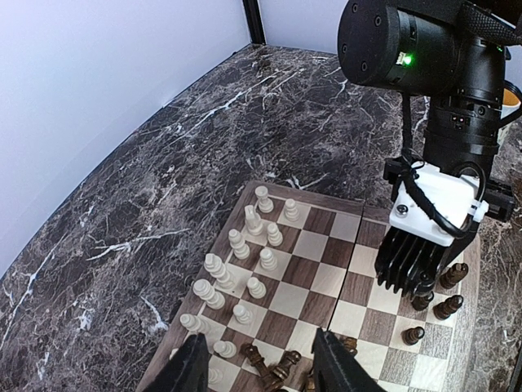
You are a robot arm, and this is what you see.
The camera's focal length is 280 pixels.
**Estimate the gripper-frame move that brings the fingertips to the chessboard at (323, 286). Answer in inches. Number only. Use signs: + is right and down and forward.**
2.4, 3.6, 5.2

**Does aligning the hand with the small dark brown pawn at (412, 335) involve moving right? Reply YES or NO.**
YES

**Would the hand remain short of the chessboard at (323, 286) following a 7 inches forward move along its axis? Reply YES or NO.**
NO

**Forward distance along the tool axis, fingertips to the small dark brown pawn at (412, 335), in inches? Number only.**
2.4

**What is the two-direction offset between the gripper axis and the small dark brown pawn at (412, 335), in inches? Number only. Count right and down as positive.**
5.0, 3.6

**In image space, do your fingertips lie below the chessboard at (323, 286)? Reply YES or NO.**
YES

